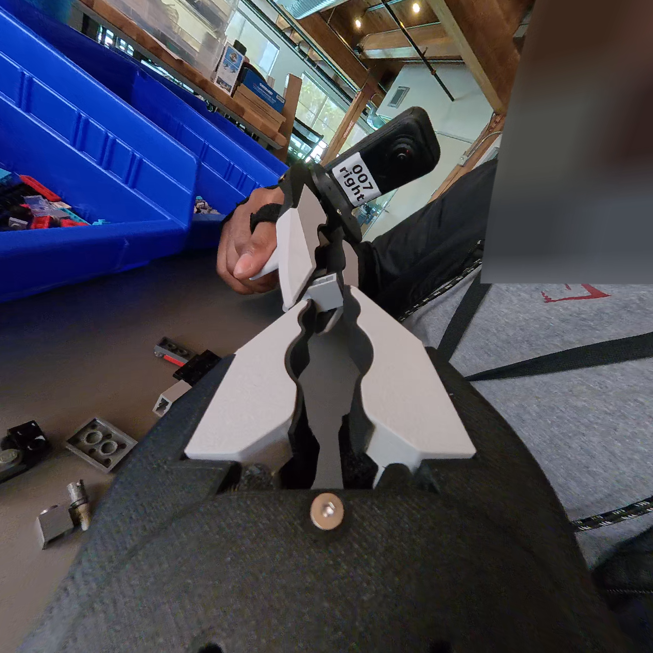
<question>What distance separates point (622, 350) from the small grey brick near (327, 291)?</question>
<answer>7.5 inches</answer>
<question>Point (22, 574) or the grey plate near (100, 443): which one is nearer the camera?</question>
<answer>point (22, 574)</answer>
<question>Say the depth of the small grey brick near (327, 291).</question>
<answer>5.6 inches</answer>
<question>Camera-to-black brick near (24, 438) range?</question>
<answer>4.4 inches</answer>
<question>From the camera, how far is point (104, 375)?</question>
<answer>6.1 inches</answer>
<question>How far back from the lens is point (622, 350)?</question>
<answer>6.8 inches</answer>
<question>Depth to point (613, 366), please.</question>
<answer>6.9 inches</answer>
